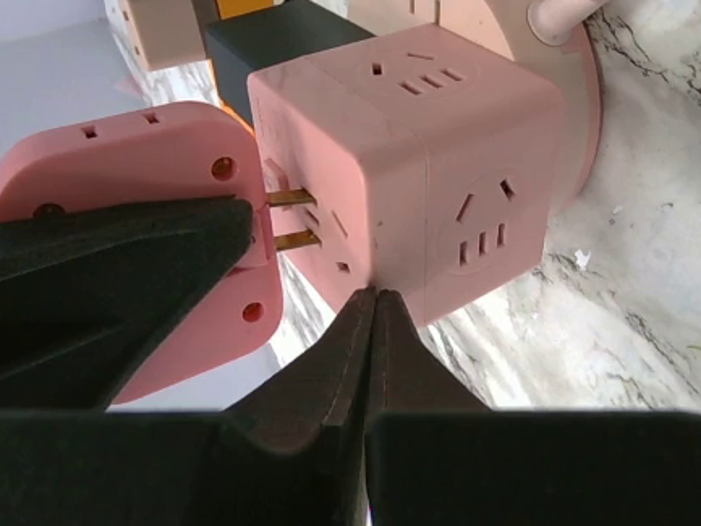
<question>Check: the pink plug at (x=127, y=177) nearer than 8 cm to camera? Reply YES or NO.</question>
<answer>NO.</answer>
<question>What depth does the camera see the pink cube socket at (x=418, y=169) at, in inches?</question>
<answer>5 in.</answer>
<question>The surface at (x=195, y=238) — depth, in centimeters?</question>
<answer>14 cm.</answer>
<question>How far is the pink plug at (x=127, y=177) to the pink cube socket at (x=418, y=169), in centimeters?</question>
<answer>6 cm.</answer>
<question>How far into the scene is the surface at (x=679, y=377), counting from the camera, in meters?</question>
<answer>0.19 m.</answer>
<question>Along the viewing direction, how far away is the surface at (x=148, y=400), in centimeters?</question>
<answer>69 cm.</answer>
